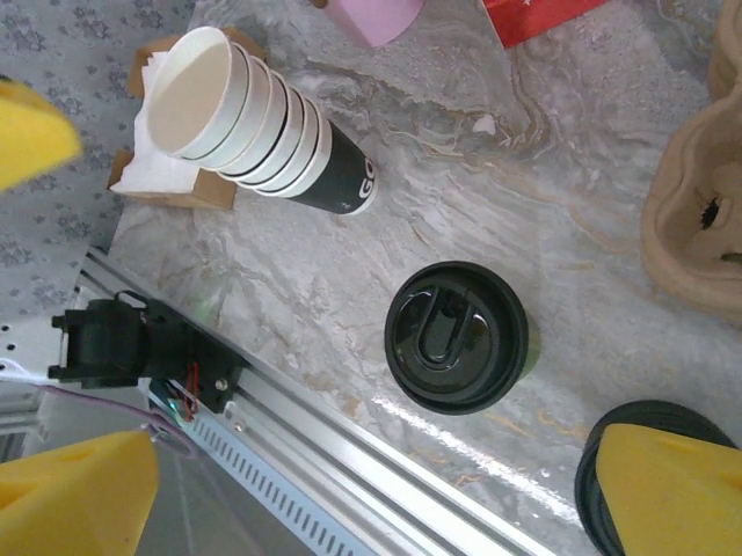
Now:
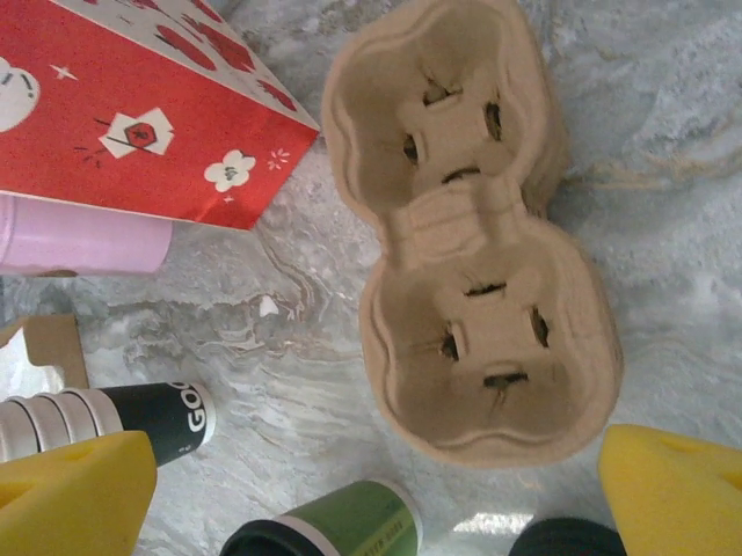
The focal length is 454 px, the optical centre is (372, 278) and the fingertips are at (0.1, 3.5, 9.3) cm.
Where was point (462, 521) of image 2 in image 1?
[577, 372]
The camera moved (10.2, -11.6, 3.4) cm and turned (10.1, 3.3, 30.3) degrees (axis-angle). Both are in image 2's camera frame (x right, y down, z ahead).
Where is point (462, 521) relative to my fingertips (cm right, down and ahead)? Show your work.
In image 1: (577, 372)
Lens distortion: small
Corrected for the turn = (577, 372) rotated by (-10.1, -3.3, -30.3) degrees = (593, 339)
Disparity in y = 339 - 521 = -182 px
Pixels from centre = 339 - 278 = 61 px
Depth = (focal length * move down - pixels from centre * move ahead) / disparity = (454 * (-11.6) - 61 * 3.4) / (-182) = (-5266.4 - 207.4) / (-182) = -5473.8 / (-182) = 30.1 cm
Right of the camera: about 6.0 cm
Down from the camera: about 16.3 cm
From the fingertips = (right, down, depth) - fingertips = (6.0, 16.3, 30.1) - (0.1, 3.5, 9.3) = (5.9, 12.8, 20.8) cm
Would the fingertips close on that exact spot? no
